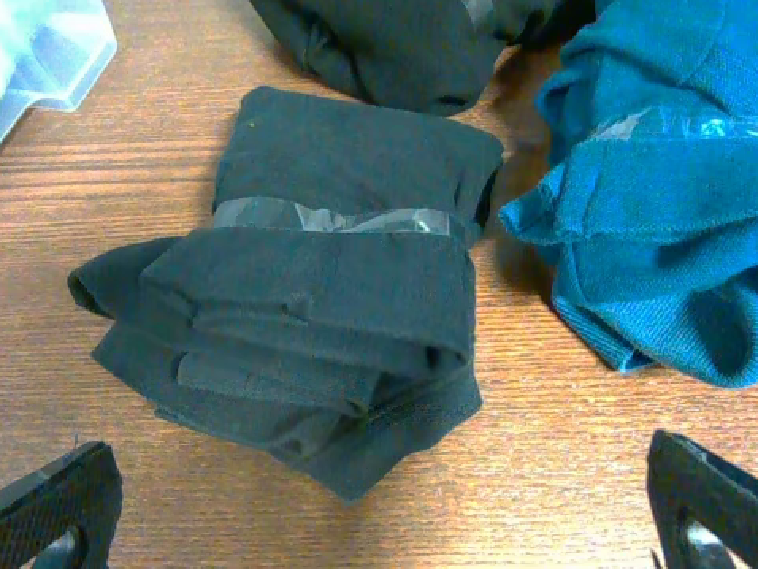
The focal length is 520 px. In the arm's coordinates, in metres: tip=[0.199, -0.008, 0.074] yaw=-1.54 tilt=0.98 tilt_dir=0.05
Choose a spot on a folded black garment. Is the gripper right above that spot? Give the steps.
Folded black garment: pixel (317, 316)
Where the gripper would land: (367, 525)
Error right in the image: about -0.014 m
Error up in the image: about 0.053 m
Image right, in the arm's axes = (cos(yaw), sin(yaw)) = (cos(-1.54), sin(-1.54)) = (0.031, -1.000)
Image up, in the arm's axes = (-sin(yaw), cos(yaw)) = (1.000, 0.031)
Move = error right * image right + error up * image up = -0.014 * (0.031, -1.000) + 0.053 * (1.000, 0.031) = (0.053, 0.016) m
Goal = tip + move = (0.199, -0.008) + (0.053, 0.016) = (0.252, 0.008) m
Distance to move = sqrt(0.053^2 + 0.016^2) = 0.055 m
Lined up (within 0.02 m)? 0.055 >= 0.02, so no
